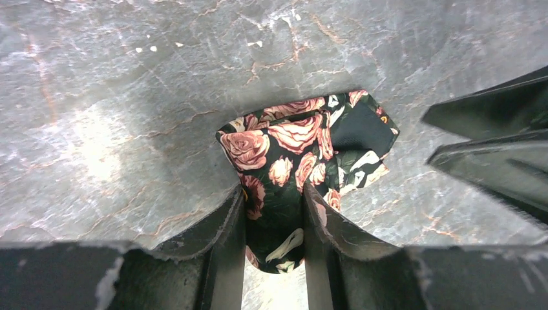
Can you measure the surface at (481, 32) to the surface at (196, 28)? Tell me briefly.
Close to 25.1 centimetres.
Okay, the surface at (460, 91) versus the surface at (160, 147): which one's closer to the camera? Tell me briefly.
The surface at (160, 147) is nearer.
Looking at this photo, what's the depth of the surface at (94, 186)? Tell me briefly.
It's roughly 15.1 centimetres from the lens.
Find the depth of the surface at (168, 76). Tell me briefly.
Its depth is about 15.4 centimetres.
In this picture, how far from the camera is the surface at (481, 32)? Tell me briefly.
The depth is 25.0 centimetres.
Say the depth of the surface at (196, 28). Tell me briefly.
It's roughly 15.5 centimetres from the lens.
